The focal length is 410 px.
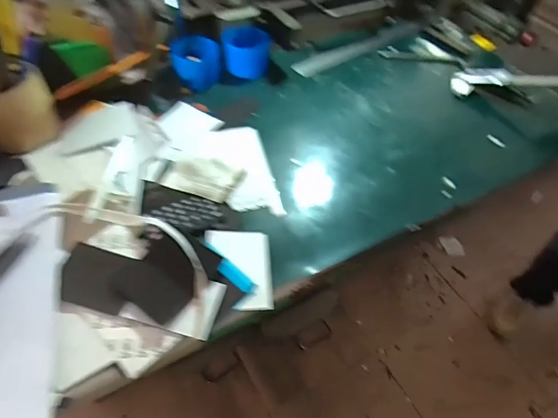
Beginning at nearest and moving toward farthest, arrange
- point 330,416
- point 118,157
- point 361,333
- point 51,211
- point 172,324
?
point 172,324
point 51,211
point 118,157
point 330,416
point 361,333

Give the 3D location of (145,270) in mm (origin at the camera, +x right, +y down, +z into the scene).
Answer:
(-134, 62, 406)

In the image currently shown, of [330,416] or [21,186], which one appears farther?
[330,416]

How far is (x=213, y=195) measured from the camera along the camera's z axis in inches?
18.26

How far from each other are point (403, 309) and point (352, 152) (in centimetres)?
103.2

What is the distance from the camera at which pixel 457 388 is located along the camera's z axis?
4.103ft

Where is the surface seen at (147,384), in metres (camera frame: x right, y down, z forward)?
(-0.371, 0.496, 1.147)

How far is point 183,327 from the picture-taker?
14.58 inches

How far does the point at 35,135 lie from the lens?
494mm

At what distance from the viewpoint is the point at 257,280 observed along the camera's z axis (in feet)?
1.334

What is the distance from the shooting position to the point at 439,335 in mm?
1355

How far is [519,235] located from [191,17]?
1426mm

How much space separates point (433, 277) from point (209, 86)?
1.203m

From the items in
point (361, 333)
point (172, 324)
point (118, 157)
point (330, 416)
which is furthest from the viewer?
point (361, 333)

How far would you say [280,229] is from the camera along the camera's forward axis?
0.453 metres

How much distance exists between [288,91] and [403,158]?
0.202 m

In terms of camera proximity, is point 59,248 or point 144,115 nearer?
point 59,248

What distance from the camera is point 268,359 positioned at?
4.015 ft

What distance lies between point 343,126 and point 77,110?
1.181 ft

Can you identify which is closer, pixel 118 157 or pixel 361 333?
pixel 118 157

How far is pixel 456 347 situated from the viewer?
1327 millimetres

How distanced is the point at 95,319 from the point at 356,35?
63.2 centimetres

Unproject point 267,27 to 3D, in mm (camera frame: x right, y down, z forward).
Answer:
(-19, -283, 632)
